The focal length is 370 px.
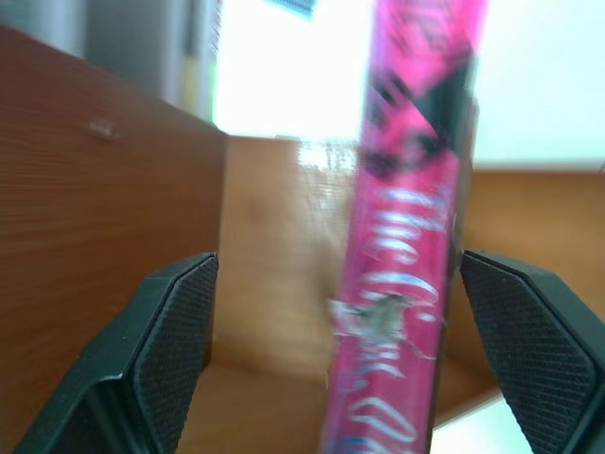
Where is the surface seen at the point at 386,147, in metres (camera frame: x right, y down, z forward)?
(0.020, -0.020, 0.090)

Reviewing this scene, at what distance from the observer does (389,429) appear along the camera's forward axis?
9.2 cm

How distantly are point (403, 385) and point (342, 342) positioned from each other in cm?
1.9

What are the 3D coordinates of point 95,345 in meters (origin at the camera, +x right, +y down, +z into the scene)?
(-0.036, 0.021, 0.065)

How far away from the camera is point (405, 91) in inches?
3.41

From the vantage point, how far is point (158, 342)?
6.8 cm

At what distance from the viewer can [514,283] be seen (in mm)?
81

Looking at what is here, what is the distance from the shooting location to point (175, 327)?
0.247ft

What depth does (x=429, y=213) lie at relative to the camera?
0.089 metres

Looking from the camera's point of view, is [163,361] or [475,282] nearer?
[163,361]

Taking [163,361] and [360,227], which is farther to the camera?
[360,227]

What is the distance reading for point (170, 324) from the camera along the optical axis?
73 mm

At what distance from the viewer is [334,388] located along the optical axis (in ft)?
0.344

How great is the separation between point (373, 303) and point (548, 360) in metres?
0.038

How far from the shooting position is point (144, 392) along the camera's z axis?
6.3 centimetres

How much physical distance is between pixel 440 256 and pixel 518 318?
21 mm

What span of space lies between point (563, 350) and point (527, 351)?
1.1 centimetres

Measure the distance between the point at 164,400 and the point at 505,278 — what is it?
0.077 m

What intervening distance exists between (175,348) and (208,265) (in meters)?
0.027

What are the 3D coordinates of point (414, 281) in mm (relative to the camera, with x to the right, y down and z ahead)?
(27, 13, 90)
